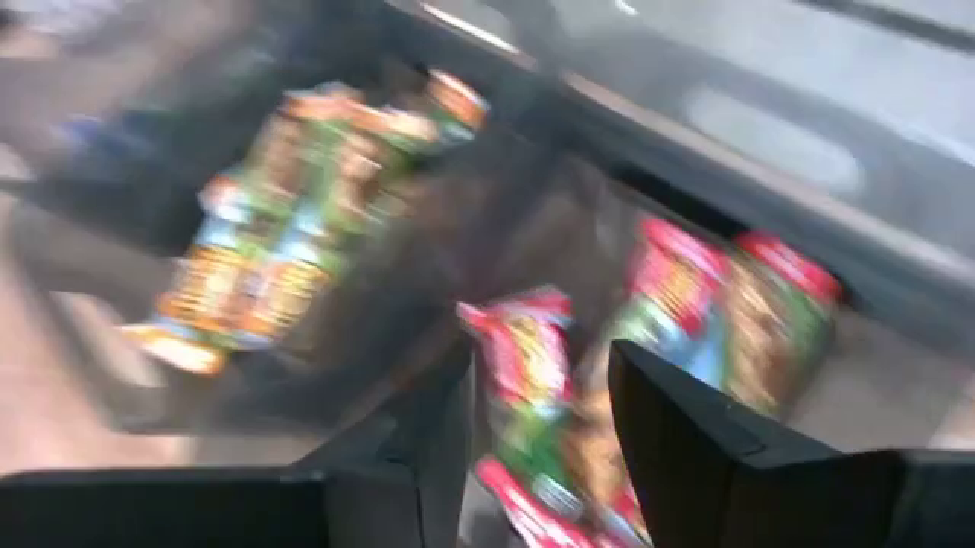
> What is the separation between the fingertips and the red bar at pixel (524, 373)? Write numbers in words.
eight centimetres
